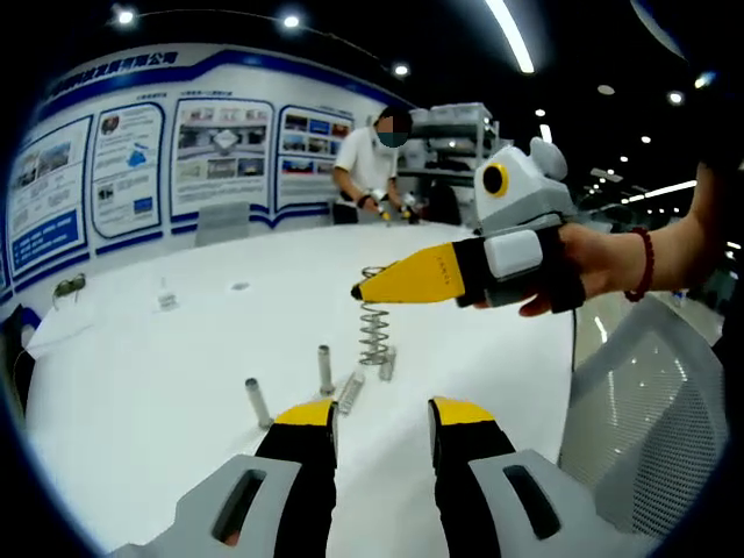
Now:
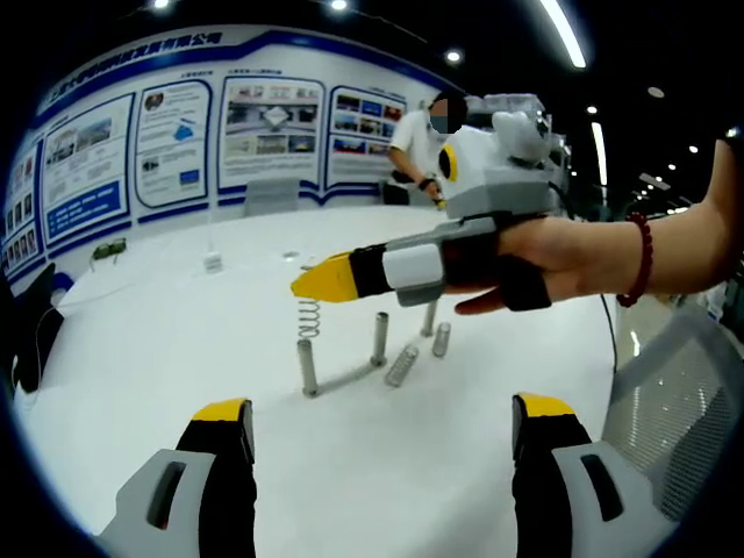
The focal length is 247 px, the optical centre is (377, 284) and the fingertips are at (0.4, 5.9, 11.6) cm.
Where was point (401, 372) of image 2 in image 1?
[349, 399]
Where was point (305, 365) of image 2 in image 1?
[255, 402]
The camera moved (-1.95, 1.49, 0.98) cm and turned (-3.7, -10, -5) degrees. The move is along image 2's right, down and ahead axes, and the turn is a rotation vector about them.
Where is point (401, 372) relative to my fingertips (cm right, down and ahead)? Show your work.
In image 1: (349, 399)
Lens distortion: too large to triangulate
Depth ≈ 22.6 cm
Right of the camera ≈ 2.2 cm
Down from the camera ≈ 8.4 cm
Offset = (right, down, depth) - fingertips = (2.2, 8.4, 22.6) - (0.4, 5.9, 11.6) = (1.8, 2.5, 11.0) cm
Is that point where the fingertips would close? no
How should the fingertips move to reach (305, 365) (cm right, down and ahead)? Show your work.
In image 1: (255, 402)
Lens distortion: too large to triangulate
Depth ≈ 18.0 cm
Right of the camera ≈ -5.7 cm
Down from the camera ≈ 6.3 cm
Offset = (right, down, depth) - fingertips = (-5.7, 6.3, 18.0) - (0.4, 5.9, 11.6) = (-6.1, 0.4, 6.4) cm
Is that point where the fingertips would close? no
